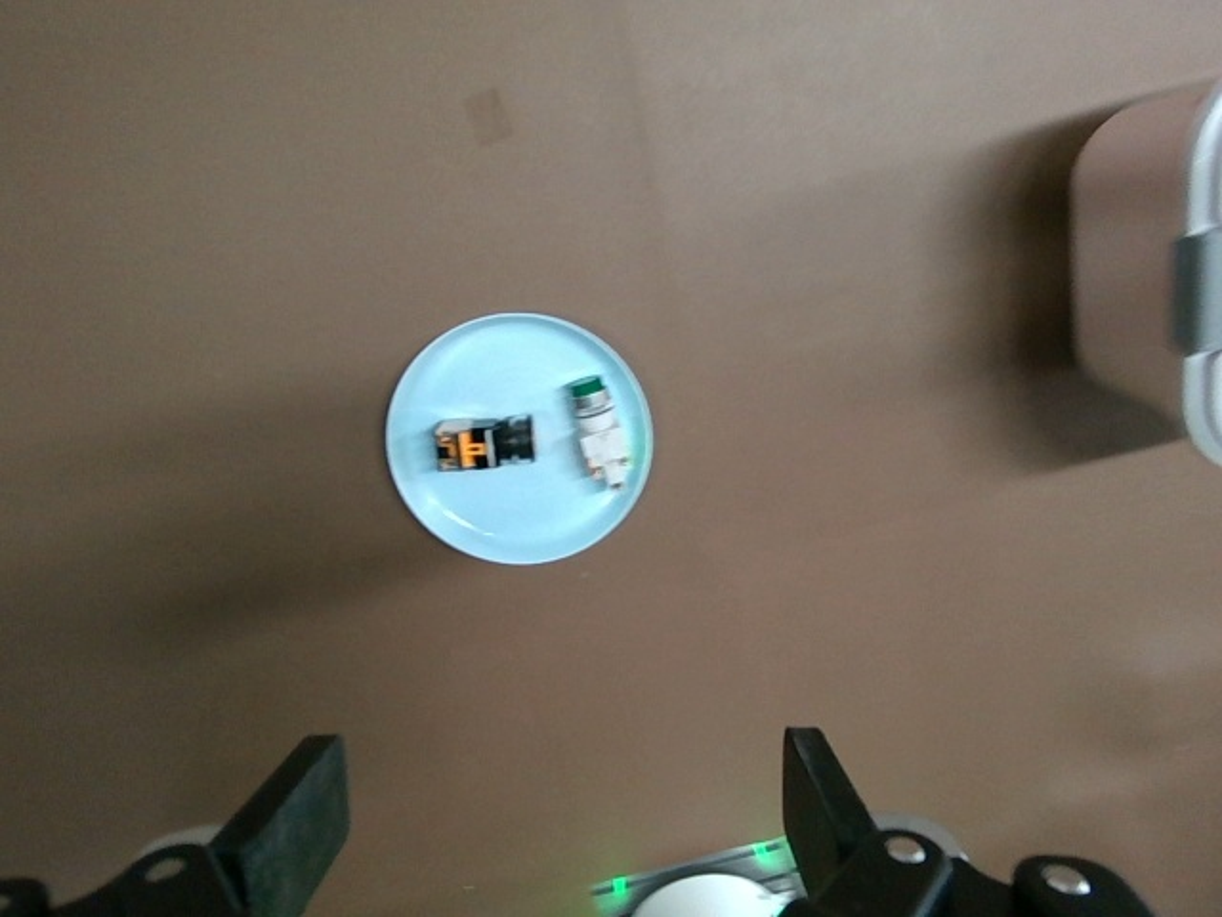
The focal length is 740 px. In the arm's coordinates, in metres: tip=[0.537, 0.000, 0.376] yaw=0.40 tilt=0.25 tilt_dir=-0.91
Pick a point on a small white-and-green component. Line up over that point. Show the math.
Small white-and-green component: at (600, 434)
Spot straight below the gripper: (565, 379)
Offset right in the picture ≈ 0.023 m
Offset up in the picture ≈ -0.033 m
Picture right, in the arm's axes = (cos(yaw), sin(yaw)) = (cos(0.40), sin(0.40)) = (0.921, 0.389)
Picture up, in the arm's axes = (-sin(yaw), cos(yaw)) = (-0.389, 0.921)
Move = offset right × picture right + offset up × picture up = 0.023 × (0.921, 0.389) + (-0.033) × (-0.389, 0.921) = (0.034, -0.021) m
Target = tip + move = (0.537, 0.000) + (0.034, -0.021) = (0.571, -0.021) m
Length of the move = √(0.034² + (-0.021)²) = 0.040 m
Lined up to begin with (within 0.02 m)? 0.040 ≥ 0.02, so no
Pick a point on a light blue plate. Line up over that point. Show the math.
Light blue plate: at (499, 367)
Spot straight below the gripper: (565, 379)
Offset right in the picture ≈ -0.046 m
Offset up in the picture ≈ 0.010 m
Picture right, in the arm's axes = (cos(yaw), sin(yaw)) = (cos(0.40), sin(0.40)) = (0.921, 0.389)
Picture up, in the arm's axes = (-sin(yaw), cos(yaw)) = (-0.389, 0.921)
Move = offset right × picture right + offset up × picture up = -0.046 × (0.921, 0.389) + 0.010 × (-0.389, 0.921) = (-0.046, -0.009) m
Target = tip + move = (0.537, 0.000) + (-0.046, -0.009) = (0.491, -0.009) m
Length of the move = √((-0.046)² + (-0.009)²) = 0.047 m
Lined up to begin with (within 0.02 m)? 0.047 ≥ 0.02, so no
